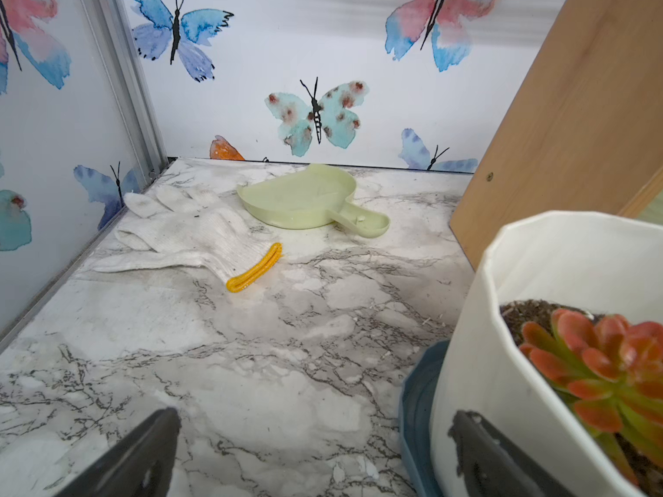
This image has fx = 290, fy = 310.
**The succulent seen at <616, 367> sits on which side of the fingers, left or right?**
right

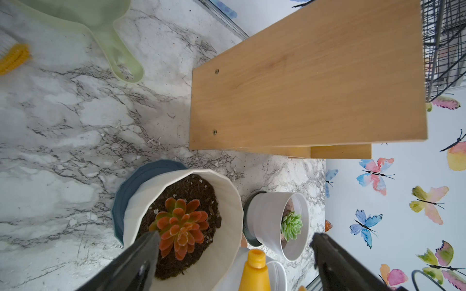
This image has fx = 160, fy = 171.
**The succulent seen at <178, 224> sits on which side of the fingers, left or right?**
left

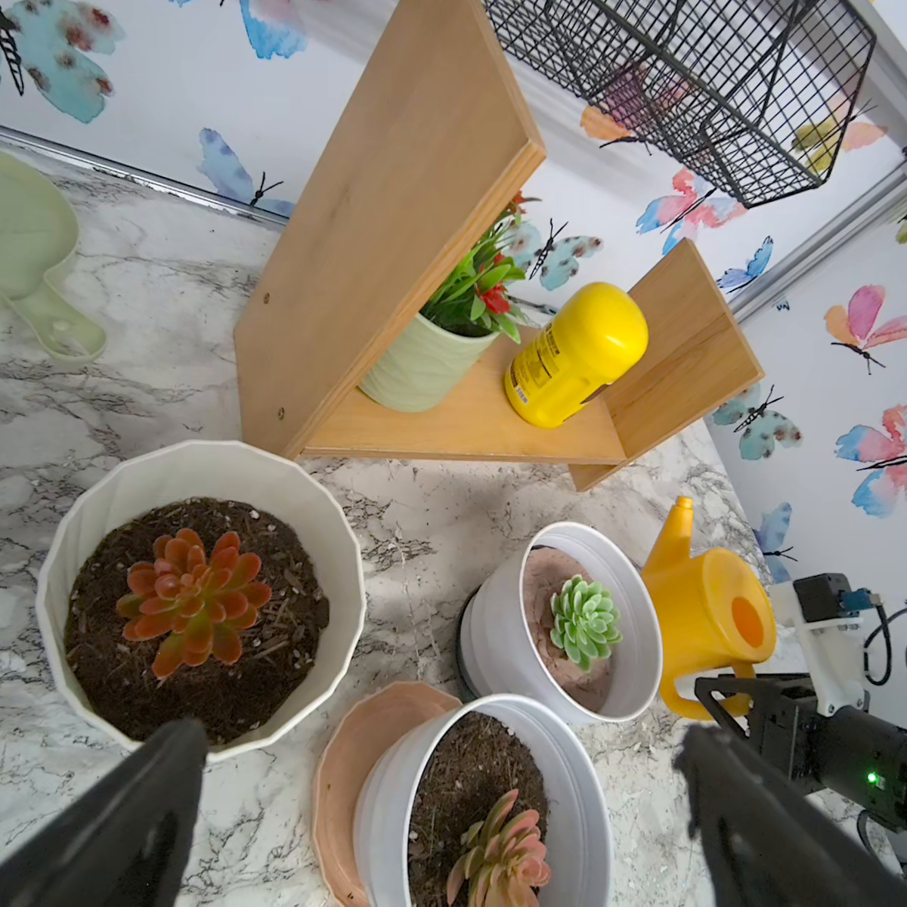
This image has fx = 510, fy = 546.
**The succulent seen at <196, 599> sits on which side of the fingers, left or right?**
left

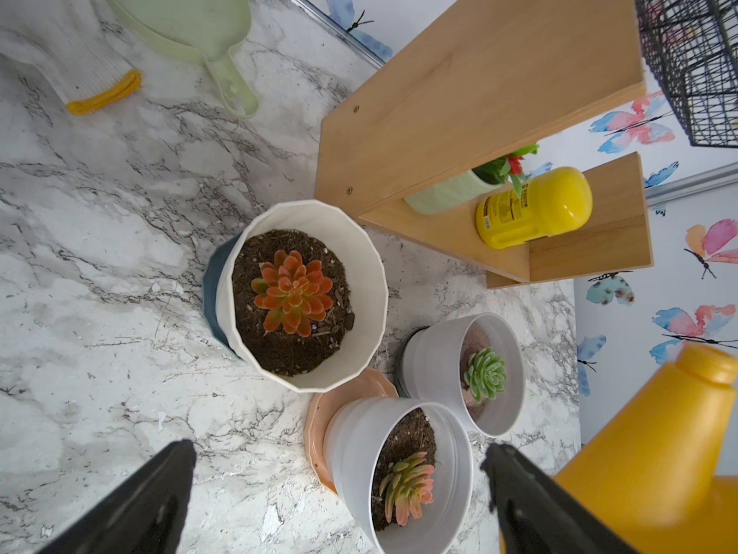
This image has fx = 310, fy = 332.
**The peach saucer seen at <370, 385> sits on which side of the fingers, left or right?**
right

